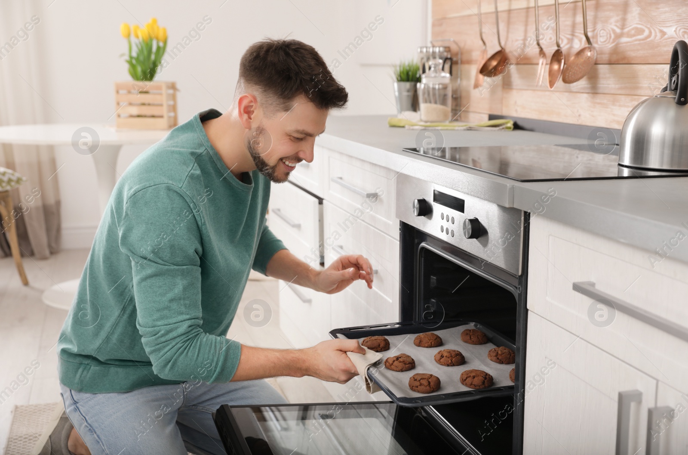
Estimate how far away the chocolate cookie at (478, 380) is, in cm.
113.0
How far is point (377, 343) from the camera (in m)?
1.264
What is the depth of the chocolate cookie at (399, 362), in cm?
119.2
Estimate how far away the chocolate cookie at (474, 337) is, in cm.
134.1
